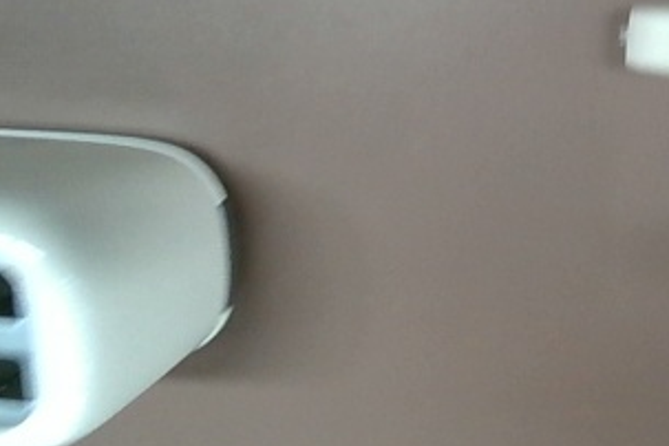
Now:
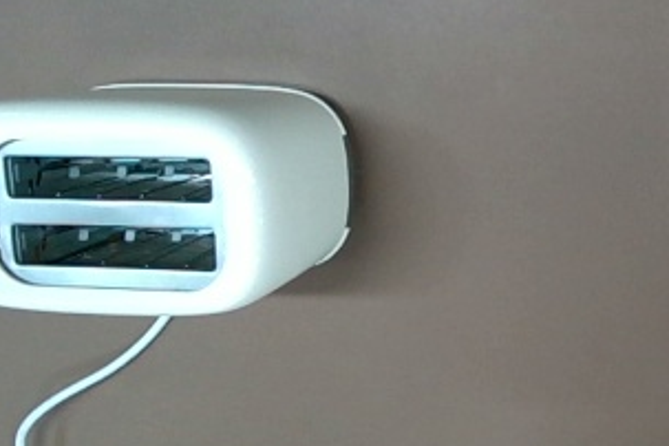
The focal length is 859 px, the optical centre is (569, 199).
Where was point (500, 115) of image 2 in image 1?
[412, 181]
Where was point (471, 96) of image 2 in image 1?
[378, 156]
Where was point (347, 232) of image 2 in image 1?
[227, 314]
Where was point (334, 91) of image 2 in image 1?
[212, 143]
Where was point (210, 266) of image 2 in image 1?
[24, 395]
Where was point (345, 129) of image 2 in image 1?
[222, 193]
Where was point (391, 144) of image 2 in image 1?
[281, 210]
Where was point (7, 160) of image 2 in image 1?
out of view
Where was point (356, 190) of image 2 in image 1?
[239, 262]
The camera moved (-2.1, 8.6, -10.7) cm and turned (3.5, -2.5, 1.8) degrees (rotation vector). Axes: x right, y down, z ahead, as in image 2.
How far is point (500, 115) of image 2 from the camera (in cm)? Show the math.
In image 1: (412, 181)
Lens distortion: small
With the camera's turn undone = (412, 181) rotated by (-3.5, 2.5, -1.8) degrees = (451, 238)
Parallax in y = 238 − 115 = 123 px
Pixels from centre = 238 − 199 = 39 px
Depth = (focal length × move down − pixels from centre × move ahead) / parallax = (859 × 8.6 − 39 × (-10.7)) / 123 = (7387.4 − (-417.3)) / 123 = 7804.7 / 123 = 63.5 cm
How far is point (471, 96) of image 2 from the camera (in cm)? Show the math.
In image 1: (378, 156)
Lens distortion: small
With the camera's turn undone = (378, 156) rotated by (-3.5, 2.5, -1.8) degrees = (417, 214)
Parallax in y = 214 − 96 = 118 px
Pixels from centre = 214 − 199 = 15 px
Depth = (focal length × move down − pixels from centre × move ahead) / parallax = (859 × 8.6 − 15 × (-10.7)) / 118 = (7387.4 − (-160.5)) / 118 = 7547.9 / 118 = 64.0 cm
